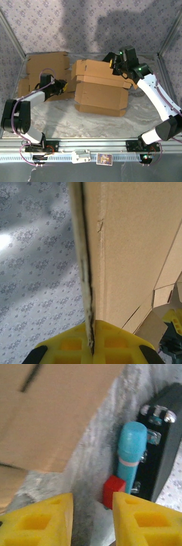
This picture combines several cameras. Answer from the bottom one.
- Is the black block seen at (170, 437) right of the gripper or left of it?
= right
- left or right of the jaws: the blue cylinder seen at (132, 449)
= right
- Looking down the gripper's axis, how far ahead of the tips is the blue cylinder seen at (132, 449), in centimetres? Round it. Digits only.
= 19
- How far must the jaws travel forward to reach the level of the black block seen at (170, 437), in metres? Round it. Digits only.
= 0.24
